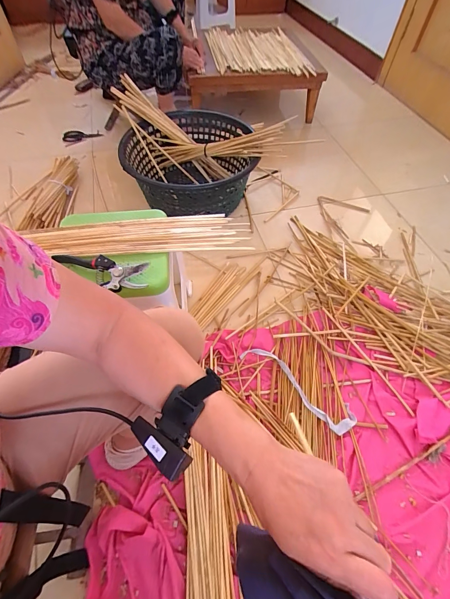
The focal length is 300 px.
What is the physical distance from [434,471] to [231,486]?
1.513ft

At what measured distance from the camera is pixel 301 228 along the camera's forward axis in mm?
1164

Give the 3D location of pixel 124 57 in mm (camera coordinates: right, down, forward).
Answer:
(-424, -1024, 1283)

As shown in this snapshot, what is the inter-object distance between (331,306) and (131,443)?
66.5 cm

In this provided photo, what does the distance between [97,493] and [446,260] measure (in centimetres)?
128.1

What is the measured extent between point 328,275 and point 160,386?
31.84 inches

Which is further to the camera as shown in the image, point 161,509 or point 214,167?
point 214,167

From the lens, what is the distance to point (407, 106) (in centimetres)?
178.4

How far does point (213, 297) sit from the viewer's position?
0.965 m

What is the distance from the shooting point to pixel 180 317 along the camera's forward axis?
0.422m

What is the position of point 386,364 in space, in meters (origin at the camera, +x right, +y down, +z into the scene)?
(0.444, 0.180, 0.835)

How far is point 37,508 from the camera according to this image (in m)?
0.407

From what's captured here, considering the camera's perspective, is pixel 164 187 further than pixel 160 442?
Yes

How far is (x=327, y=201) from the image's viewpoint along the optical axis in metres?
1.274

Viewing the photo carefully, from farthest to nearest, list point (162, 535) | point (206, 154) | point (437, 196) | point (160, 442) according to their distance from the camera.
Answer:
point (437, 196) > point (206, 154) > point (162, 535) > point (160, 442)

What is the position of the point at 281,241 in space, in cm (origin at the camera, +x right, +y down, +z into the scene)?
(21.0, -21.5, 111.8)

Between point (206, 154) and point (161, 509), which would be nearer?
point (161, 509)

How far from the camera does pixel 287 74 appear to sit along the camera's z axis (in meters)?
1.460

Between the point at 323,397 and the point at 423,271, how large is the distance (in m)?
0.598

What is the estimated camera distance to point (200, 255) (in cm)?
106.7

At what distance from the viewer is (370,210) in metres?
1.228

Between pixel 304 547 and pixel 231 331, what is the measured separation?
664 millimetres

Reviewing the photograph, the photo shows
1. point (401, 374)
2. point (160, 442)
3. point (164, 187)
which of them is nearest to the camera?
point (160, 442)
